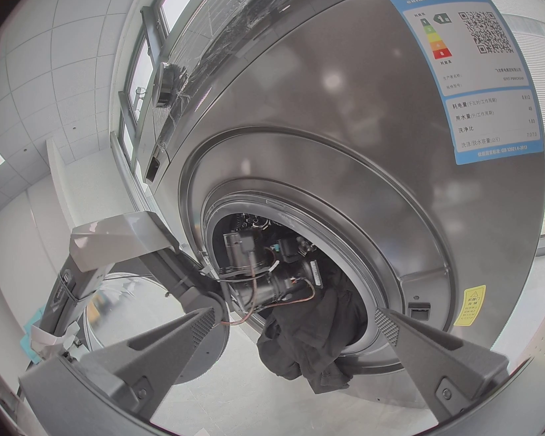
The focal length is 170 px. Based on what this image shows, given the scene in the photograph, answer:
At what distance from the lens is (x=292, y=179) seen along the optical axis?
0.477ft

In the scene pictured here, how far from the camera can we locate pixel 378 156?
3.51 inches

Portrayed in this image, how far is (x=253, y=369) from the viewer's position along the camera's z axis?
1.817ft

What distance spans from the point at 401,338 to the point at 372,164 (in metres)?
0.100

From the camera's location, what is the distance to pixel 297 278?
0.232 metres

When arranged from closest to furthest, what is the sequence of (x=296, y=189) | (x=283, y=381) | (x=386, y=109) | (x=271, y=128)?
(x=386, y=109)
(x=271, y=128)
(x=296, y=189)
(x=283, y=381)

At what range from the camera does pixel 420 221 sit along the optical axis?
0.292 ft

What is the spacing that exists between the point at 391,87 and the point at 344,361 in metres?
0.389

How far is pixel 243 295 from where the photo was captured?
224 millimetres

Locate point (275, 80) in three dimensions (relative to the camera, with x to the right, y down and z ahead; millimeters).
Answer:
(0, -96, 102)

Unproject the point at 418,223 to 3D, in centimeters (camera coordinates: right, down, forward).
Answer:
(9.6, 0.3, 9.1)

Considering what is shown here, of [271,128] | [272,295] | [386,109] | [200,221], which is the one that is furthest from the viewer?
[200,221]

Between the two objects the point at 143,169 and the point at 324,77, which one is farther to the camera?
the point at 143,169

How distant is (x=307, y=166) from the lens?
12.8cm

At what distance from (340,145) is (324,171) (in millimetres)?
25

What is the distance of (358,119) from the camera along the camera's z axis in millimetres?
86

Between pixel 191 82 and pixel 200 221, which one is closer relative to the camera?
pixel 191 82

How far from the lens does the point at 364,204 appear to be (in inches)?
4.48

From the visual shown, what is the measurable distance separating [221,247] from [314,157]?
0.854 ft

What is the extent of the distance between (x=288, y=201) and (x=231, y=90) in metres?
0.111

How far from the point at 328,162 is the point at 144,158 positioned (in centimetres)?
38.4

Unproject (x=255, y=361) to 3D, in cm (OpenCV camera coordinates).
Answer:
(-8.4, 59.8, 58.8)

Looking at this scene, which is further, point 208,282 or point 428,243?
point 208,282
